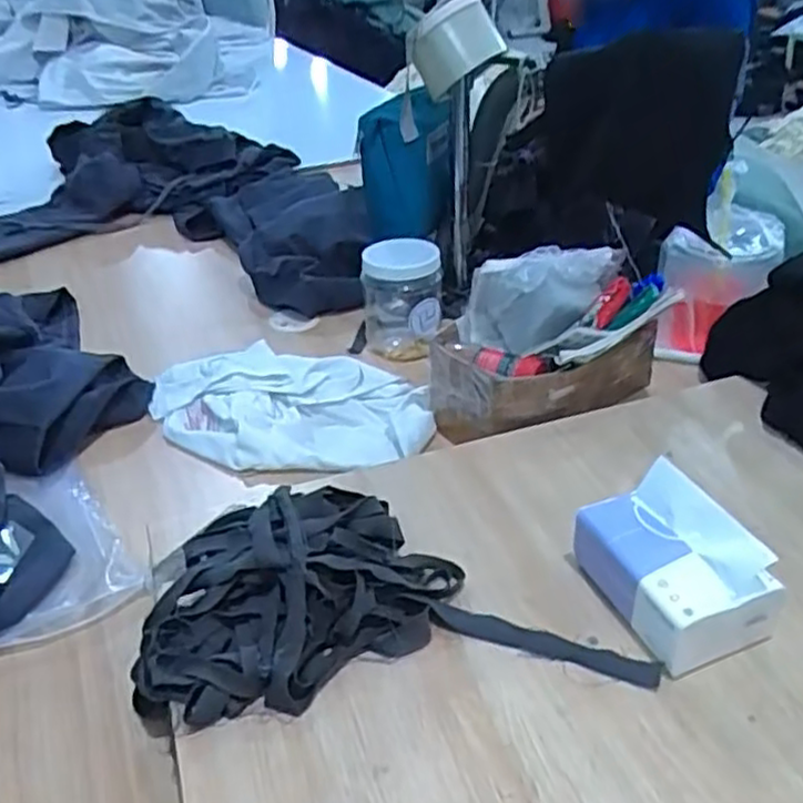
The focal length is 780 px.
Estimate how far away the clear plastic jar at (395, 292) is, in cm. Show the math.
Edges: (401, 238), (400, 362)
Real size ≈ 15.1 cm
Size in pixels = √((401 − 400)² + (362 − 238)²) = 124 px
Distance = focal length × real size / size in pixels = 780 × 15.1 / 124 = 95.0 cm
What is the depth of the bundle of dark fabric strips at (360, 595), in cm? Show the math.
Edges: (136, 711), (658, 664)
Real size ≈ 36.5 cm
Size in pixels = √((658 − 136)² + (711 − 664)²) = 524 px
Distance = focal length × real size / size in pixels = 780 × 36.5 / 524 = 54.3 cm
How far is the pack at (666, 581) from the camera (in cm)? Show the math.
Edges: (622, 494), (748, 647)
Real size ≈ 13.9 cm
Size in pixels = √((748 − 622)² + (647 − 494)²) = 198 px
Distance = focal length × real size / size in pixels = 780 × 13.9 / 198 = 54.8 cm
